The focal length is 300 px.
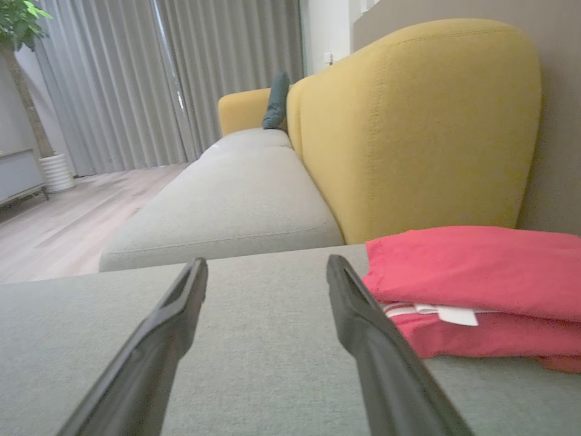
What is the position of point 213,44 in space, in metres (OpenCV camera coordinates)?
(-0.852, -1.921, 3.370)

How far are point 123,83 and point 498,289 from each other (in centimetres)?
414.3

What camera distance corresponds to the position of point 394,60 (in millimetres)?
501

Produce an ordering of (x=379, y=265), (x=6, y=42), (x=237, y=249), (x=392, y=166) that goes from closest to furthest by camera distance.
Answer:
(x=379, y=265), (x=392, y=166), (x=237, y=249), (x=6, y=42)

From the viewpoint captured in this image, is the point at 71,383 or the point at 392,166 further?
the point at 392,166

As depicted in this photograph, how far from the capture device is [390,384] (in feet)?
0.21

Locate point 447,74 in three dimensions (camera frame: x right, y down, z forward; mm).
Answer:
(238, -219, 489)

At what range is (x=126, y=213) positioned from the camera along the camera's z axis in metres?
2.01

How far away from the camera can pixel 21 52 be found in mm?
2952

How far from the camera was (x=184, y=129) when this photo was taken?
11.953ft

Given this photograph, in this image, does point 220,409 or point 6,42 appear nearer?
point 220,409

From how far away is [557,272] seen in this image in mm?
250

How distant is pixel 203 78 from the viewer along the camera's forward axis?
3476 millimetres

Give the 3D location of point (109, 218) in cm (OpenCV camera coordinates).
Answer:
(-123.7, -0.2, 194.1)

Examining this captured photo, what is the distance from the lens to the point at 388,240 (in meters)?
0.35

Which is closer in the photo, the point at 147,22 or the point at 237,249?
the point at 237,249

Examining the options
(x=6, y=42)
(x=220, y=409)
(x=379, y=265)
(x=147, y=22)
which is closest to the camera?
(x=220, y=409)

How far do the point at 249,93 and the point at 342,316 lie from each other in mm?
2932

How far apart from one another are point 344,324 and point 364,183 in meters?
0.51

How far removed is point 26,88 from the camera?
2743mm

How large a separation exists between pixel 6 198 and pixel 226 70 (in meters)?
2.53

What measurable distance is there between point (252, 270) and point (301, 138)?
4.097 feet

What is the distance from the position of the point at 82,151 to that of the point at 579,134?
14.645 feet
